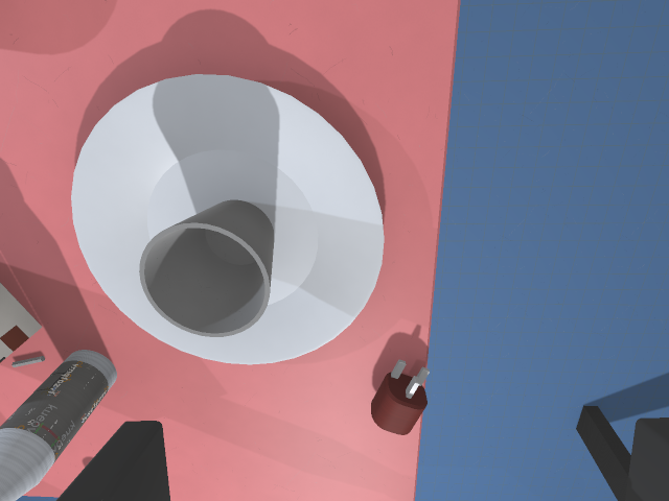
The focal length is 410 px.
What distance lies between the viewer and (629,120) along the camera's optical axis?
1.01 meters

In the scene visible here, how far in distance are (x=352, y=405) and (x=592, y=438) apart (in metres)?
1.38

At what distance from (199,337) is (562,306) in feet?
4.02

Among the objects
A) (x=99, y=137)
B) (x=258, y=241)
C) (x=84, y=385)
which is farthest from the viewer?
(x=84, y=385)

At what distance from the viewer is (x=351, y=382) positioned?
1.228 feet

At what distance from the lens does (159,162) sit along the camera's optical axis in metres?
0.29

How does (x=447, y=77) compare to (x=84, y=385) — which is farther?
(x=84, y=385)

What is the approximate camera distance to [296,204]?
0.976 ft

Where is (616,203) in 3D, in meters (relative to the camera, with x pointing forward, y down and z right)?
(1.101, -0.129, 0.765)

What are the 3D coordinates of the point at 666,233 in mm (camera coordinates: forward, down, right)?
(1130, -48, 924)

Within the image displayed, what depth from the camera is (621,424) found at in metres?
1.44

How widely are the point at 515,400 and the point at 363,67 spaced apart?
146.7cm

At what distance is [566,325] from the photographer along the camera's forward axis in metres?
1.28

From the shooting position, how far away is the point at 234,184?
11.56 inches

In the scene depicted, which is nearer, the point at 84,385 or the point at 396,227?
the point at 396,227

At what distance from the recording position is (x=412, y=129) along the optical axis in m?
0.27

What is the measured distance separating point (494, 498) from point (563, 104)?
60.02 inches
